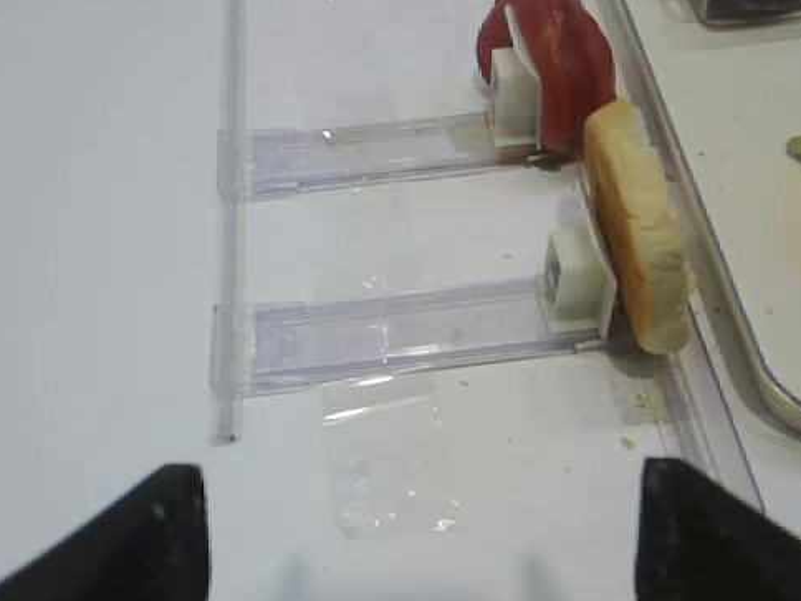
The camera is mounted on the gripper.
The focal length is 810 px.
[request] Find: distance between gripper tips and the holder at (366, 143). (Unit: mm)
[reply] 227 mm
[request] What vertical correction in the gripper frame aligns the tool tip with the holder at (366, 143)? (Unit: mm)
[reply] 22 mm up
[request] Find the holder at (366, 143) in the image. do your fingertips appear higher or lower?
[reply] lower
